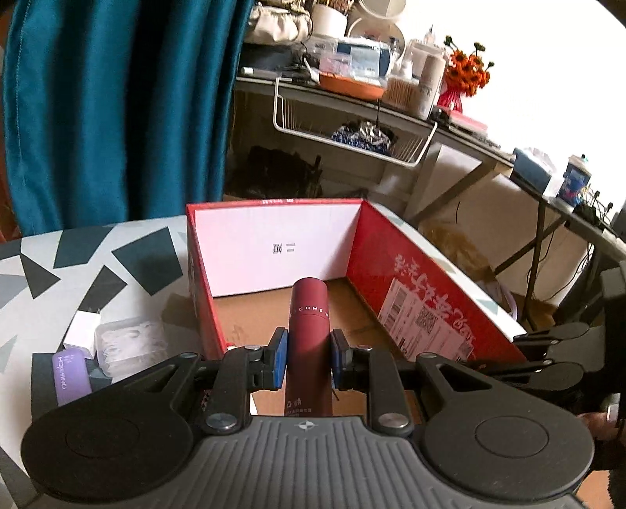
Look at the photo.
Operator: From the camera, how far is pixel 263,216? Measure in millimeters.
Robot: 318 millimeters
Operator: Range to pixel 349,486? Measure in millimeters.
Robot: 43 millimeters
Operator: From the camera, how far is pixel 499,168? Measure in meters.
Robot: 0.549 meters
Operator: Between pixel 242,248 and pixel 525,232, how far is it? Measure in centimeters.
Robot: 150.4 centimeters
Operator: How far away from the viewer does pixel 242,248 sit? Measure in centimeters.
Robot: 33.1 centimeters
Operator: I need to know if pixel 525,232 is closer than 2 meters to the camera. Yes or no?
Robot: yes
